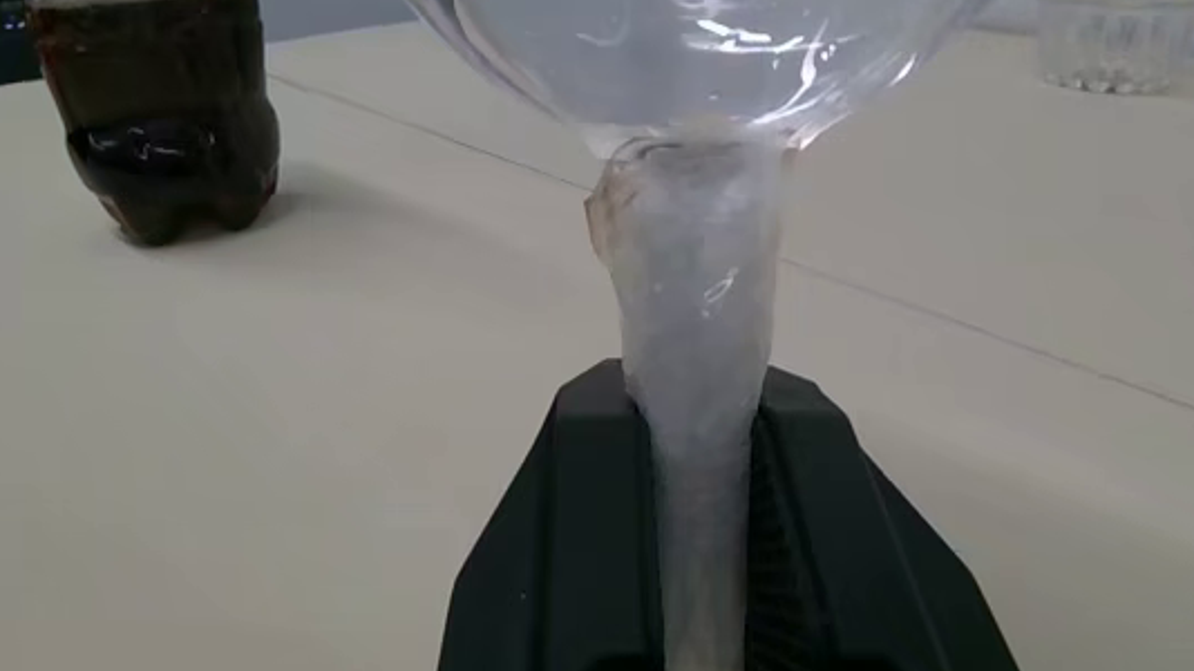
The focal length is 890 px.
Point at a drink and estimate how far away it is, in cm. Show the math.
Location: (153, 72)
Endpoints: (68, 129), (267, 99)
Apparent span = √((267 − 68)² + (129 − 99)²) = 201 px
Physical span ≈ 6.8 cm
Depth = focal length × physical span ÷ apparent span = 890 × 6.8 ÷ 201 = 30.1 cm
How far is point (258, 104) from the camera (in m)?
0.328
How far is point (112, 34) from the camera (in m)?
0.298
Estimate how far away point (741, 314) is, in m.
0.077
